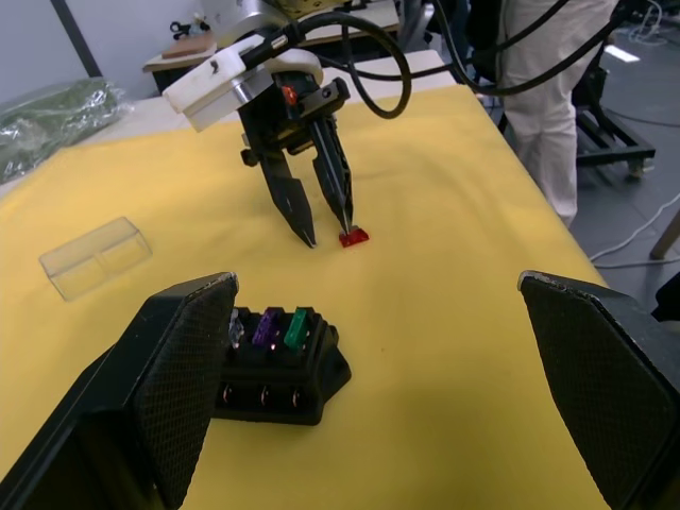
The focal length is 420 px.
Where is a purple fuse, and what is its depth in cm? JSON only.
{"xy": [266, 334], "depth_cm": 18.3}
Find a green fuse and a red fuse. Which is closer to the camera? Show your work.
Green fuse: at (295, 335), depth ≈ 17.8 cm
Red fuse: at (357, 234), depth ≈ 27.9 cm
Comparison: 17.8 < 27.9
Closer to the camera: green fuse
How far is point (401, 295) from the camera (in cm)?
23.1
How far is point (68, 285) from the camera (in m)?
0.298
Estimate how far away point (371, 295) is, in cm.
23.5
